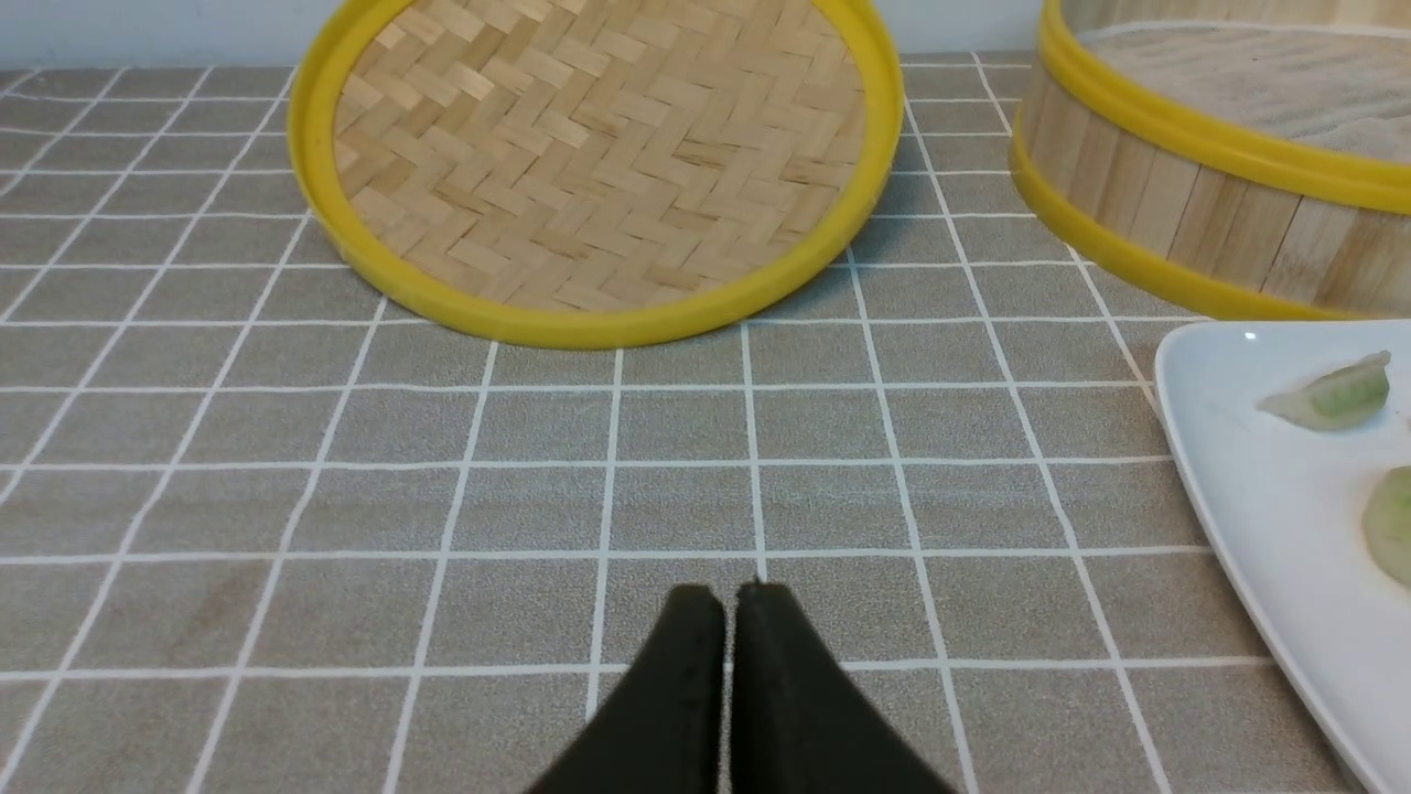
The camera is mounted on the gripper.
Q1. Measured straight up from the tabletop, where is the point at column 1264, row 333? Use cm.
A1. 2.2

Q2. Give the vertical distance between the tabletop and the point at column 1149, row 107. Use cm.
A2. 6.9

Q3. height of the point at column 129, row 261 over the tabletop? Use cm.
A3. 0.0

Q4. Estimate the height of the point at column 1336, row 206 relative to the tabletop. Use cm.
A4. 5.7

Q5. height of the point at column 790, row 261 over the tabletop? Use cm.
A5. 1.9

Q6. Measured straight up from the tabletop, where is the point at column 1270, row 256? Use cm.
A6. 3.2

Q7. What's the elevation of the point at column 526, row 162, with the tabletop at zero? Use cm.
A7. 1.9

